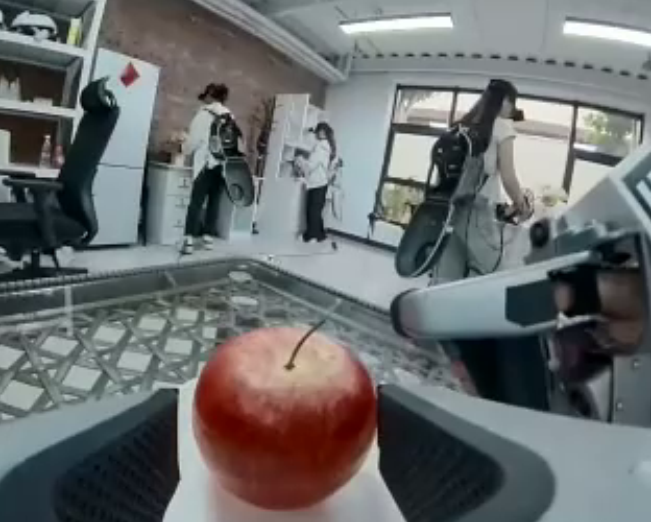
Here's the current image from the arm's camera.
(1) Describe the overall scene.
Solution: A piece of fruit is between the jaws of a gripper, with a glass-topped surface over a lattice pattern beyond it. In the room behind, three people wearing gear on their backs are standing in different spots. There are also shelves, a chair, a tall fridge-like cabinet, a brick wall and large windows.
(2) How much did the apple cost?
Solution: Can't tell from the photo.
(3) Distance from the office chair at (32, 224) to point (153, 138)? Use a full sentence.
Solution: The vector from point (153, 138) to the office chair at (32, 224) has a length of 6.9 ft.
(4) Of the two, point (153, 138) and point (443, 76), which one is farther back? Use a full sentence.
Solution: Of the pair point (153, 138) and point (443, 76), the one farther out is point (443, 76).
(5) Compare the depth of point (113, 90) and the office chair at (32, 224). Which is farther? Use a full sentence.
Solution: Ranking point (113, 90) and the office chair at (32, 224) by depth, the farther comes out as point (113, 90).
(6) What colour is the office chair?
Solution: The office chair is black.
